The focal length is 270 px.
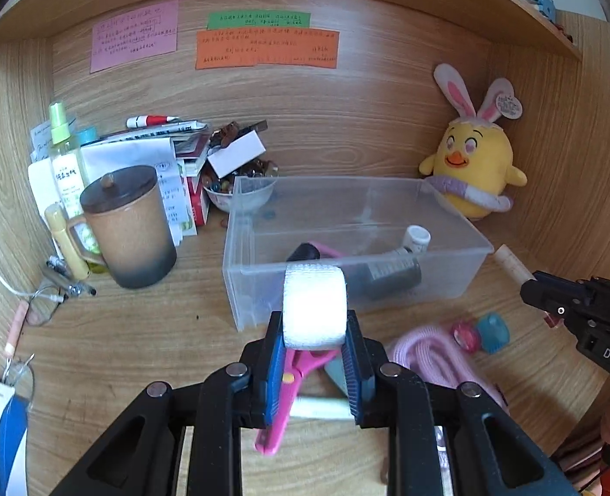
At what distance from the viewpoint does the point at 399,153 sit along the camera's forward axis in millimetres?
454

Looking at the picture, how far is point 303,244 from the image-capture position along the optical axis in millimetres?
282

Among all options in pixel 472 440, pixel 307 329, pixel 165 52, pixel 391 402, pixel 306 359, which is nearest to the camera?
pixel 472 440

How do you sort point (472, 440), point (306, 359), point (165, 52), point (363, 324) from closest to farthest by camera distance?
point (472, 440)
point (306, 359)
point (363, 324)
point (165, 52)

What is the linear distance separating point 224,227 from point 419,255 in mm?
257

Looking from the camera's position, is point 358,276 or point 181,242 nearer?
point 358,276

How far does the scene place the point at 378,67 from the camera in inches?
13.71

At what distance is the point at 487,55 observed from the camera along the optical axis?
33.1 centimetres

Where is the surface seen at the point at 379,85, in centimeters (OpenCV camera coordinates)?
(12.0, -26.9, 36.9)

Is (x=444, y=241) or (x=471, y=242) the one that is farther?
(x=444, y=241)

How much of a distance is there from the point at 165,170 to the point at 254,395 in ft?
0.932

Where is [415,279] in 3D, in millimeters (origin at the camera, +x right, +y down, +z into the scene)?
(103, 29, 233)

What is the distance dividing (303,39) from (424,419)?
1.416 feet

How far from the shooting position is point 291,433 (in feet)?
0.524

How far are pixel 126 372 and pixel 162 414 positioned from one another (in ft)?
0.617

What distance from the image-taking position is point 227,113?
0.353 meters

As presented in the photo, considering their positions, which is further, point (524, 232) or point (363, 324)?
point (524, 232)

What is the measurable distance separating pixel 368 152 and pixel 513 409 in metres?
0.436

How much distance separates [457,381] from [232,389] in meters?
0.177

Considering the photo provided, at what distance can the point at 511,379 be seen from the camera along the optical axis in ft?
0.587

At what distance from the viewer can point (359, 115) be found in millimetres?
398

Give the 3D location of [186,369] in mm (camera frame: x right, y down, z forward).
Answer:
(-102, 102, 193)

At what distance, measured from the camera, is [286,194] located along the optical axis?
1.086ft
